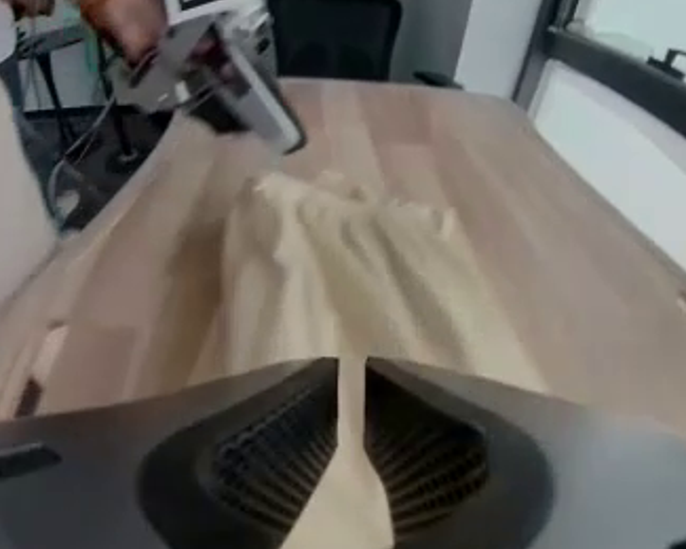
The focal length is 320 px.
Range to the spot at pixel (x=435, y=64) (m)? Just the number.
1.026
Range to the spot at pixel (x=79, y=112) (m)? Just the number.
1.836
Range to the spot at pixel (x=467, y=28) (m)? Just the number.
0.766
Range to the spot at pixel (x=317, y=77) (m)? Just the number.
1.042
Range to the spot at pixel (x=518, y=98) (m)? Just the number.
0.937
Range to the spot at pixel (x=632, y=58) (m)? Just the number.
0.508
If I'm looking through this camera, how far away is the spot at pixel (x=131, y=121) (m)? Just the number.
1.807
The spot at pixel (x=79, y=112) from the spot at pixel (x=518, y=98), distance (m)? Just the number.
2.920
